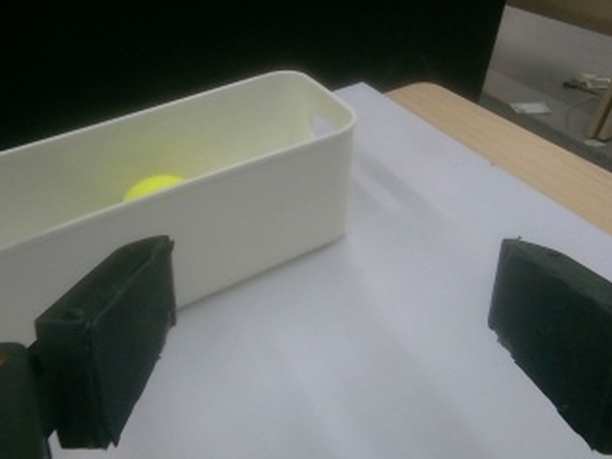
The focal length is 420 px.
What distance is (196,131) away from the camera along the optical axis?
0.29 meters

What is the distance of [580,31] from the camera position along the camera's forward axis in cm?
226.0

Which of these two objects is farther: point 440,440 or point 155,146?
point 155,146

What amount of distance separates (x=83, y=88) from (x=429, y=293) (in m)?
0.82

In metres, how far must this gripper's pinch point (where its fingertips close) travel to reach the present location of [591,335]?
0.06

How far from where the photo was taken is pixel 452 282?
0.27m

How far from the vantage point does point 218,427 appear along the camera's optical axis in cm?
21.4

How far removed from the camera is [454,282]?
0.894 feet

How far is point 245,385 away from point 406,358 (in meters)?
0.09

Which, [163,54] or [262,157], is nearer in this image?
[262,157]

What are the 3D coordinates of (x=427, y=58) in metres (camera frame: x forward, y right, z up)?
(1.274, 0.370, 0.522)

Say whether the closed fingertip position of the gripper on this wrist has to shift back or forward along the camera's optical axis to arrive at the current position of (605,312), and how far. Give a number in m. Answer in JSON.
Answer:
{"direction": "back", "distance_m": 0.043}

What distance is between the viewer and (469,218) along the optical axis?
0.31 m

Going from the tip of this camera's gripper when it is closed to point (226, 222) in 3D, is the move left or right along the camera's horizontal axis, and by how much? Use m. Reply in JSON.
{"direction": "left", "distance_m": 0.051}

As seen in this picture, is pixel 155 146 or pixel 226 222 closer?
pixel 226 222

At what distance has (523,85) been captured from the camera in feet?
6.20

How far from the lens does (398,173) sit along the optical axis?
0.36m

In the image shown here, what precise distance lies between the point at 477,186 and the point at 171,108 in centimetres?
24.3

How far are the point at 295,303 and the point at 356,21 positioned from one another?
39.70 inches

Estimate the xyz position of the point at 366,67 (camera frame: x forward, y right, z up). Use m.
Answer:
(1.193, 0.172, 0.463)

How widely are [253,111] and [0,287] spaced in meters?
0.19

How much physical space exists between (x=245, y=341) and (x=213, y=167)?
0.13m

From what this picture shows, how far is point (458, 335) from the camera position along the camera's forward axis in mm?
244

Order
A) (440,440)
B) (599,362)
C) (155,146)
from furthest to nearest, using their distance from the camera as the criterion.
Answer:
(155,146) > (440,440) > (599,362)

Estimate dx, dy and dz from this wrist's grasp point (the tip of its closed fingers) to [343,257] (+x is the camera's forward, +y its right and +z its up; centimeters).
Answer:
(18.0, 2.0, -1.3)

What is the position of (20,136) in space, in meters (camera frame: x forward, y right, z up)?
(0.813, -0.574, 0.186)

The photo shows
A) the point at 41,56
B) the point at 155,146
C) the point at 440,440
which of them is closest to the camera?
the point at 440,440
